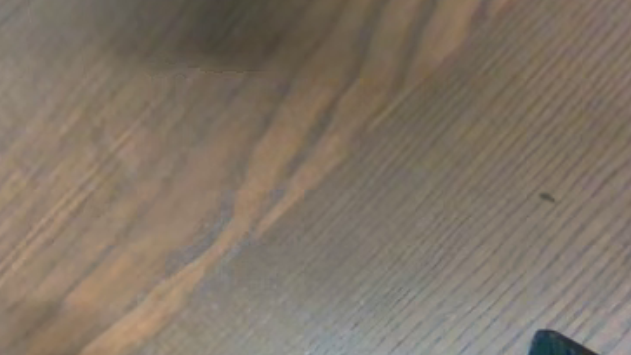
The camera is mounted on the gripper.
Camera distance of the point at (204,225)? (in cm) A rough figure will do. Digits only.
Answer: 28
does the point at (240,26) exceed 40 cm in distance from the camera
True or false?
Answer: False.
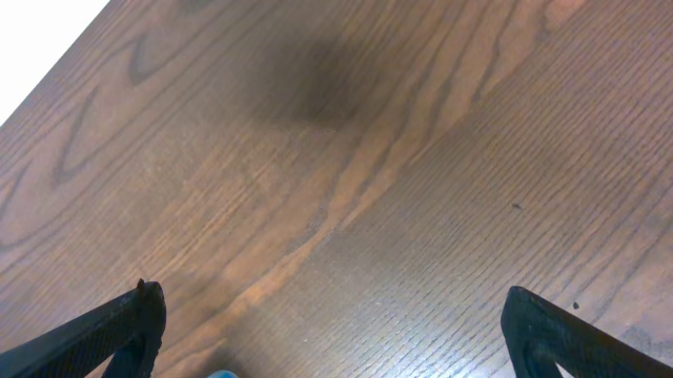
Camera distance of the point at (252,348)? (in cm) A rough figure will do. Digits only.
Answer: 29
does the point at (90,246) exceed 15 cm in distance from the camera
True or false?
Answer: True.
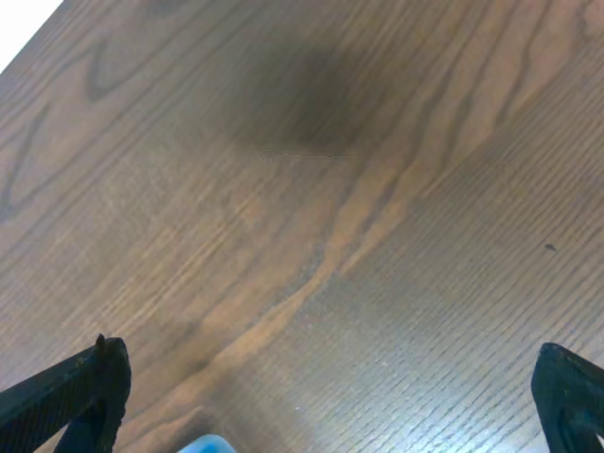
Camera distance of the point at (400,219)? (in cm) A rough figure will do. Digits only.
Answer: 27
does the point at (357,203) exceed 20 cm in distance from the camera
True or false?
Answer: True.
